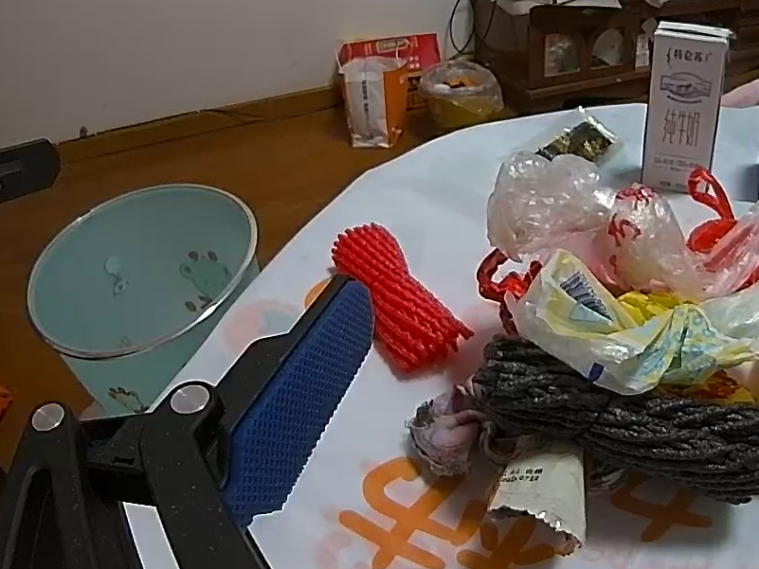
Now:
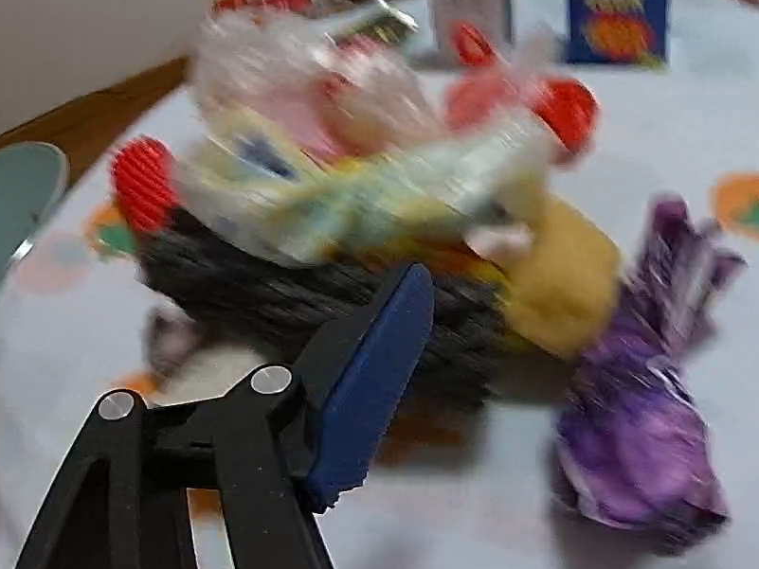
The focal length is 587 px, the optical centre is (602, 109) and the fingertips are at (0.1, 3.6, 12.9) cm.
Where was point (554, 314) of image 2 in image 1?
out of view
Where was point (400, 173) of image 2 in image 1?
[707, 322]
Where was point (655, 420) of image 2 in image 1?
out of view
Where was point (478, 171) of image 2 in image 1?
out of view
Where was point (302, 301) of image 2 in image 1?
[635, 423]
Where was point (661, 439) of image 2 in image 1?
out of view
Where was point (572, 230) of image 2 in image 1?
out of view
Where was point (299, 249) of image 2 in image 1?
[639, 384]
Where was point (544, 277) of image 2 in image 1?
out of view
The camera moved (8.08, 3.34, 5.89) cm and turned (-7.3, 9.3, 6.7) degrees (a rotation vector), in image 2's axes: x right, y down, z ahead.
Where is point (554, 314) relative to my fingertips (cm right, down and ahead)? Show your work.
Same point in image 1: out of view, so can't triangulate
Depth ~ 18.3 cm
Right of the camera ~ -1.5 cm
Down from the camera ~ 6.7 cm
From the fingertips = (right, down, depth) - fingertips = (-1.5, 6.7, 18.3) - (0.1, 3.6, 12.9) = (-1.6, 3.1, 5.4) cm
Between the fingers? no
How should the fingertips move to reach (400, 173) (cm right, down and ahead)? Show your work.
Same point in image 1: (707, 322)
Lens distortion: too large to triangulate
Depth ~ 17.9 cm
Right of the camera ~ -6.5 cm
Down from the camera ~ 2.0 cm
From the fingertips = (right, down, depth) - fingertips = (-6.5, 2.0, 17.9) - (0.1, 3.6, 12.9) = (-6.6, -1.6, 5.0) cm
Between the fingers? no
